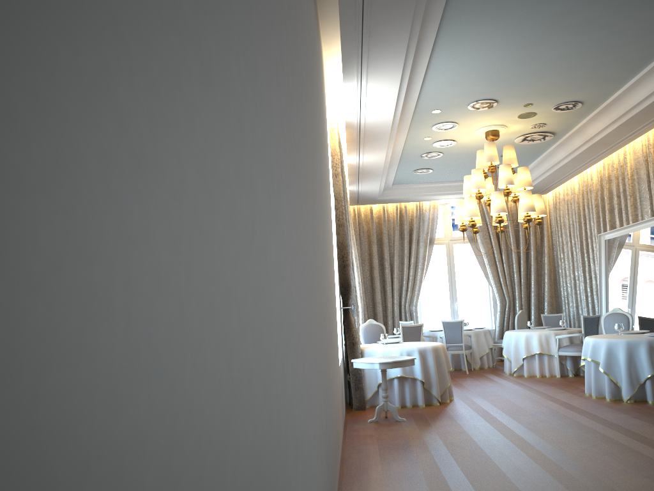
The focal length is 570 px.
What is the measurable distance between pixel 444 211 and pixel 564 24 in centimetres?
889

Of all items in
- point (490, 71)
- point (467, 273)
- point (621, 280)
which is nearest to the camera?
point (490, 71)

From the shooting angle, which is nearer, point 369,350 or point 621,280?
point 369,350

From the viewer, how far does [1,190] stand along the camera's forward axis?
0.35 meters

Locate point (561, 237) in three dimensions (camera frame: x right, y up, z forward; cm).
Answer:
(565, 19, 1363)

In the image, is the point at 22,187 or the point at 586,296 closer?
the point at 22,187

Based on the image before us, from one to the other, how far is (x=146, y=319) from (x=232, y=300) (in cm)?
42

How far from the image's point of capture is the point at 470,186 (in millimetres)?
9577

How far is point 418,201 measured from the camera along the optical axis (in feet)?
46.8

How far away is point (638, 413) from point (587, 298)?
19.6 feet

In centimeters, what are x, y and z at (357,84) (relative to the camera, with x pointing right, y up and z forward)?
(36, 191, 672)

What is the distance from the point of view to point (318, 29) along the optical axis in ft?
18.4

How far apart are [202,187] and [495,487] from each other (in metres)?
4.24

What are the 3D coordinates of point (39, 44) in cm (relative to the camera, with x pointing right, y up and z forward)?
(-20, 14, 40)

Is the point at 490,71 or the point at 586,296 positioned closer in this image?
the point at 490,71

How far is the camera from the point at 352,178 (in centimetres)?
1148

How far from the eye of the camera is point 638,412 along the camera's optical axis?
684cm

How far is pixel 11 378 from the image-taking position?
35 cm

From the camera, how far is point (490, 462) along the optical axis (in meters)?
4.99

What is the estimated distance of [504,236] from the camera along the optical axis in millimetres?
14219

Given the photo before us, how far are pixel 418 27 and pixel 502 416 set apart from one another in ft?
15.3

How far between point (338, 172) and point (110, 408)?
7.56 metres

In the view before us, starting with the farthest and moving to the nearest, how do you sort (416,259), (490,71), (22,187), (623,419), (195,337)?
(416,259), (490,71), (623,419), (195,337), (22,187)
